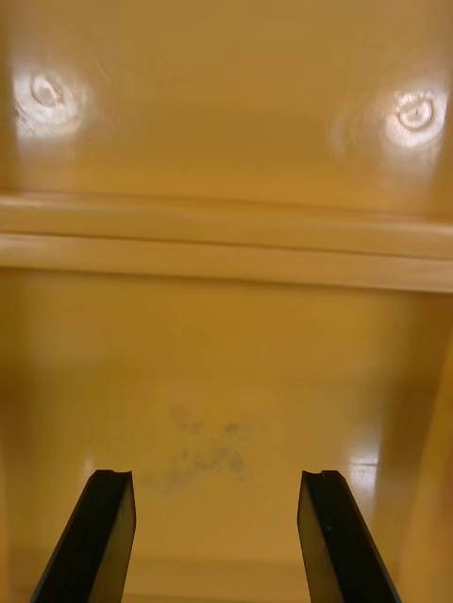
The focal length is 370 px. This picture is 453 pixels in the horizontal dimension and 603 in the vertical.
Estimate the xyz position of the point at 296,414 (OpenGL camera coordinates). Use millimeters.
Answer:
(54, -77, -254)

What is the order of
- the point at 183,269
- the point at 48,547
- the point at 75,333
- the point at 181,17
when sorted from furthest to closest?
the point at 48,547
the point at 75,333
the point at 181,17
the point at 183,269

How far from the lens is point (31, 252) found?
0.537 ft

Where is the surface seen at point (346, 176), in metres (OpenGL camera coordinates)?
(0.076, 0.073, -0.218)

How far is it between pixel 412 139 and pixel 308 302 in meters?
0.112

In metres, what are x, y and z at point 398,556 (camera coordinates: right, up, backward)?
(0.139, -0.197, -0.283)

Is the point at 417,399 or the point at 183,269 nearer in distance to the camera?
the point at 183,269

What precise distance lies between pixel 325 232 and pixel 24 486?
10.67 inches

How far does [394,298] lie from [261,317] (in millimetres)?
85

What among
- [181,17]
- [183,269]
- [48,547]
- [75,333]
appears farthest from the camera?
[48,547]

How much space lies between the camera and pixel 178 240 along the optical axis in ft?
0.536

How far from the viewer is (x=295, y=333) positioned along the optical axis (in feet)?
0.790

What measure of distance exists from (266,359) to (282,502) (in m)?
0.114

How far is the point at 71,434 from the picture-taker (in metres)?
0.258

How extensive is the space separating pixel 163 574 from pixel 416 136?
35.3cm

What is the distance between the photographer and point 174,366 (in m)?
0.246

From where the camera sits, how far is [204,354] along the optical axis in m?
0.244

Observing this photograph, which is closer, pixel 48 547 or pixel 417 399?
pixel 417 399

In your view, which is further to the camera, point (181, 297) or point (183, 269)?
point (181, 297)

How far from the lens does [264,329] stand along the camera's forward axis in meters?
0.240

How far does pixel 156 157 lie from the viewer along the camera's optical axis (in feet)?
0.706

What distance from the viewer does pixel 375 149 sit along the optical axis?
0.215m

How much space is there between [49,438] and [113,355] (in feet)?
0.260
